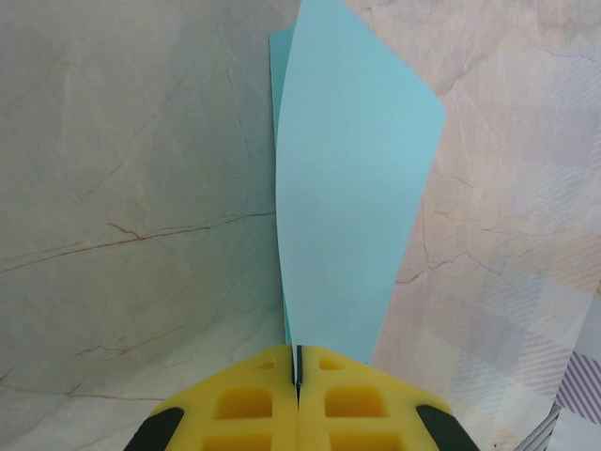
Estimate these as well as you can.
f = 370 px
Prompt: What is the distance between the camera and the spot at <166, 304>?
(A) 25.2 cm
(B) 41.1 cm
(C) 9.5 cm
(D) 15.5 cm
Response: C

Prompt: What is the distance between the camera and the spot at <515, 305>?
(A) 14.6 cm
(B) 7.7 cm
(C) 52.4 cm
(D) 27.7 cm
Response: D

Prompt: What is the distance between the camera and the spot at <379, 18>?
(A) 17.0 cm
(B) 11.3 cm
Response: B

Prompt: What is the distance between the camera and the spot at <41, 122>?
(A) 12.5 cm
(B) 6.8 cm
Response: B

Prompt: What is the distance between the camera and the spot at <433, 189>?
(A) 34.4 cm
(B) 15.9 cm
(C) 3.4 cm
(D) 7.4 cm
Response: B

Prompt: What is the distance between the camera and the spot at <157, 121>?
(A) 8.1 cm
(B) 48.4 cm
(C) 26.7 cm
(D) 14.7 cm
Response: A

